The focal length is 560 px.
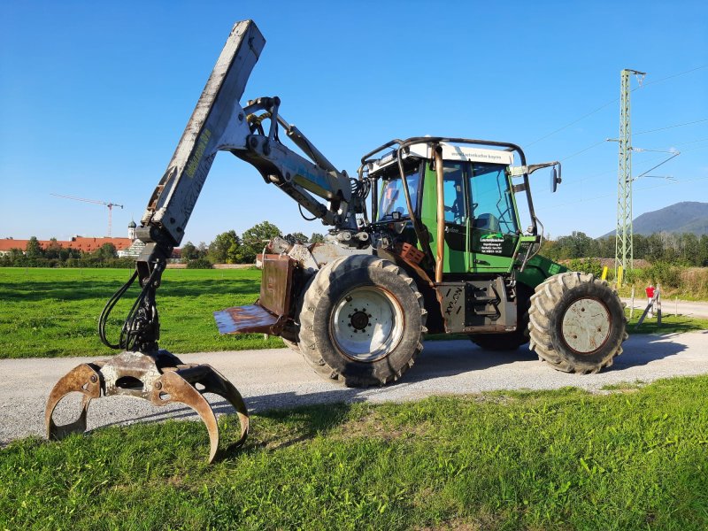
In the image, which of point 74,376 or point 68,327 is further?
point 68,327

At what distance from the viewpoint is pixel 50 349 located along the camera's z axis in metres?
9.58

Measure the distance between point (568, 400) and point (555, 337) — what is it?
7.01 ft

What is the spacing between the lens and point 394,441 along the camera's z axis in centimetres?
468

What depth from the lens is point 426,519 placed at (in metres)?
3.38

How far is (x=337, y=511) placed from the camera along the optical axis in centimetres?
341

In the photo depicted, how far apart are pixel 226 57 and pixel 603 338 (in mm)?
6590

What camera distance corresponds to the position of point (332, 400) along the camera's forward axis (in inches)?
245

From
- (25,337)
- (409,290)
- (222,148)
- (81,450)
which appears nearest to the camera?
(81,450)

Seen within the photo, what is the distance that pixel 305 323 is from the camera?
273 inches

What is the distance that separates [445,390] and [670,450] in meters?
2.81

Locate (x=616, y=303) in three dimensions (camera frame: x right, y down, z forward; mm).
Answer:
(4017, 576, 8500)

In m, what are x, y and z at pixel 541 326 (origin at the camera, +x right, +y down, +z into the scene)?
(2.75, 0.89, 8.15)

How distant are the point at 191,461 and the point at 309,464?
35.4 inches

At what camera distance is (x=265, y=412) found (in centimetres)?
548

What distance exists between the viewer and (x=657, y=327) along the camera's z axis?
46.1 feet

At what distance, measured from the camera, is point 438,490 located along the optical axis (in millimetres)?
3736

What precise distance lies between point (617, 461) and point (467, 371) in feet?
13.8

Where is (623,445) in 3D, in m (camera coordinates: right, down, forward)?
(2.18, 1.46, 4.49)

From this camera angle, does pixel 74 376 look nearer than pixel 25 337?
Yes

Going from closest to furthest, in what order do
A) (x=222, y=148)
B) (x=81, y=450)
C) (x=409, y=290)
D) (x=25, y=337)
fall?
(x=81, y=450) < (x=222, y=148) < (x=409, y=290) < (x=25, y=337)

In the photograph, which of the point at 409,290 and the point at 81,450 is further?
the point at 409,290

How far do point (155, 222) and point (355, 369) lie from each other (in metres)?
3.26
